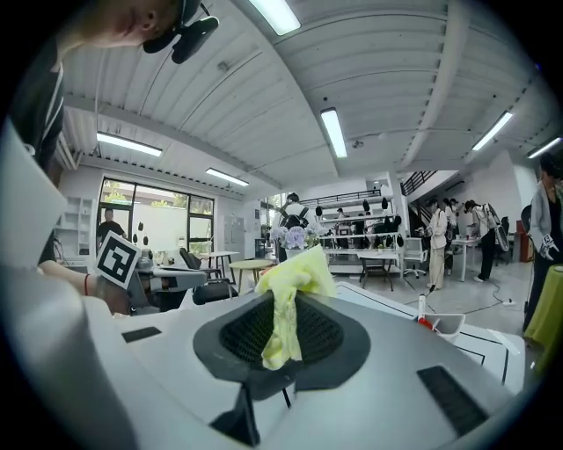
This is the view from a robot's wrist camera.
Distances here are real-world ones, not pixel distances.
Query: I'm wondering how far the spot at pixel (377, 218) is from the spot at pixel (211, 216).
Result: ~4.86 m
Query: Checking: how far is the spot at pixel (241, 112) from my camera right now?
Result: ~1.53 m
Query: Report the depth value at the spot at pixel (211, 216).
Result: ~4.17 m
